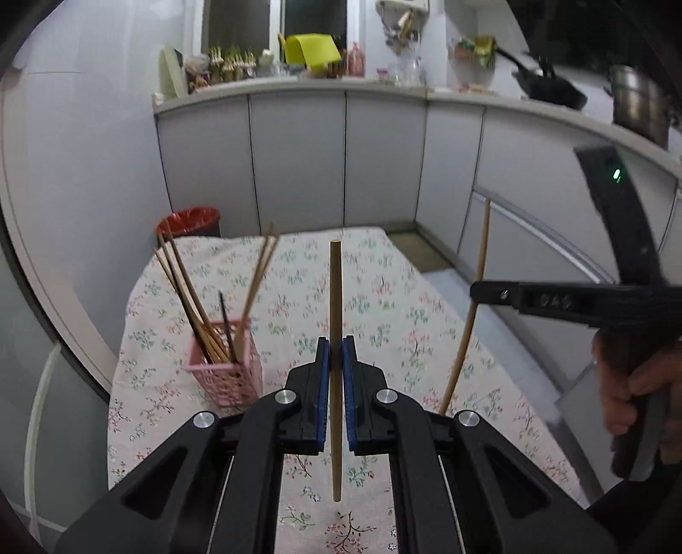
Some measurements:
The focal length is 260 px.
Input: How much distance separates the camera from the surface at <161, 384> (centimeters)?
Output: The depth is 31.1cm.
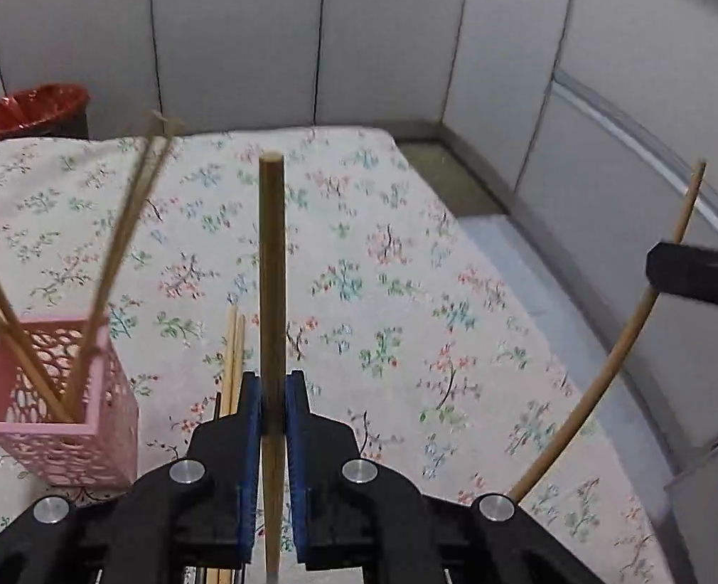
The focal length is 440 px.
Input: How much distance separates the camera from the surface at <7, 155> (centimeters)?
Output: The depth is 40.2cm.
